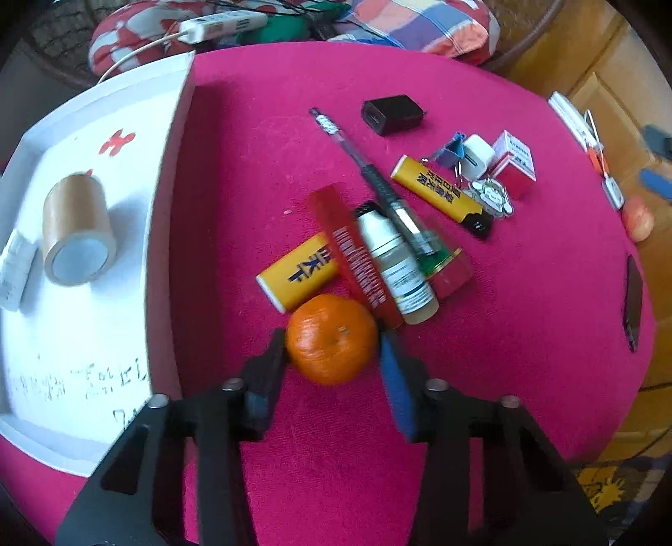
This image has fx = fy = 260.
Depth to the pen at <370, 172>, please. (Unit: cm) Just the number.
15.1
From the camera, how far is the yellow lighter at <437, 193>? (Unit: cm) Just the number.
15.3
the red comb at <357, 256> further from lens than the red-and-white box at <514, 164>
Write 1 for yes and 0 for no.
0
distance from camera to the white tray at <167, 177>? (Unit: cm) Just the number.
12.0
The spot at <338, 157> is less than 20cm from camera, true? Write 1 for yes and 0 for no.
1
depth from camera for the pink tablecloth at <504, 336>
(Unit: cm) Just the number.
14.4
